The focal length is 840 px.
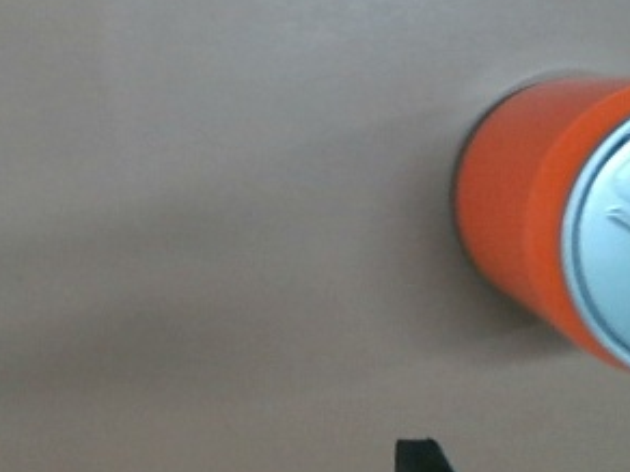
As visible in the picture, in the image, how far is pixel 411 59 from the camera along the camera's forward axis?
64.9cm

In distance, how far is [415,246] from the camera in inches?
26.77

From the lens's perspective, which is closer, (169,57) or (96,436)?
(169,57)

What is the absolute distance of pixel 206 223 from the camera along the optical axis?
0.664 m

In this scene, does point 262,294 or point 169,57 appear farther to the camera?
point 262,294

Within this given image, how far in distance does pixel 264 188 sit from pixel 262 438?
20.7 cm

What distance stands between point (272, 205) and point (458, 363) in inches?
7.71

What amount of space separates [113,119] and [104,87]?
2.6 cm

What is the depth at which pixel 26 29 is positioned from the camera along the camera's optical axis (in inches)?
24.49

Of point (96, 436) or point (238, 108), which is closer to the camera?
point (238, 108)

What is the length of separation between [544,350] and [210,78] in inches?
13.50

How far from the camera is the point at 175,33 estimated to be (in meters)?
0.632

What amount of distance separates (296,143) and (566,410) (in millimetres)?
306

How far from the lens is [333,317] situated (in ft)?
2.255

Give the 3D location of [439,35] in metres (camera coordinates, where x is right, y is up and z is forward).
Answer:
(0.095, 0.155, 0.647)

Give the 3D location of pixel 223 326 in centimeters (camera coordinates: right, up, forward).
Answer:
(-7.5, -7.2, 68.2)

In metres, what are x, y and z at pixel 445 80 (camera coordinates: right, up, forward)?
(0.100, 0.121, 0.655)

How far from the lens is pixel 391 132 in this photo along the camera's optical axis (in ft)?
2.166

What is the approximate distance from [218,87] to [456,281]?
243 millimetres

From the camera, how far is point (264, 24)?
0.635 metres

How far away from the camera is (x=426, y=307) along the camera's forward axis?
27.19 inches
